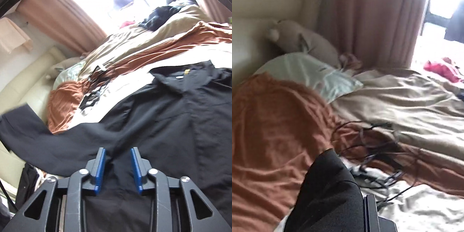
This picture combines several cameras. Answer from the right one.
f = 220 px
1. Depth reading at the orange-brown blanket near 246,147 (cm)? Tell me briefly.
It's 56.1 cm away.
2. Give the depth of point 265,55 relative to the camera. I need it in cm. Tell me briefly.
About 95.9 cm.
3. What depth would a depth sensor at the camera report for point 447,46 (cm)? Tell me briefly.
I'd estimate 191.3 cm.
